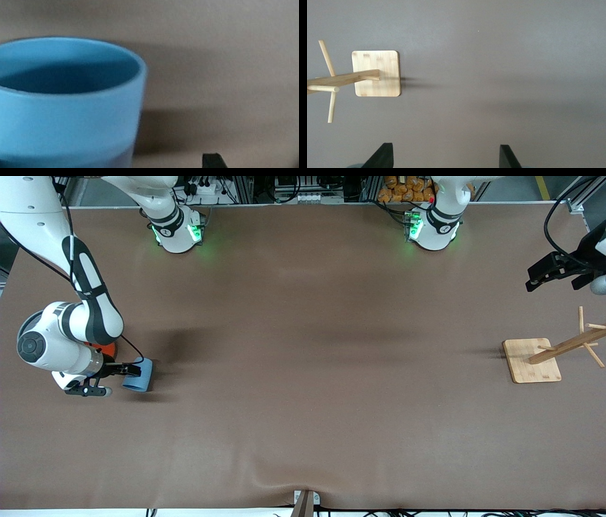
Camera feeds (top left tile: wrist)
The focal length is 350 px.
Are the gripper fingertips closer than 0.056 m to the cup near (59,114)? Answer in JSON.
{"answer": true}
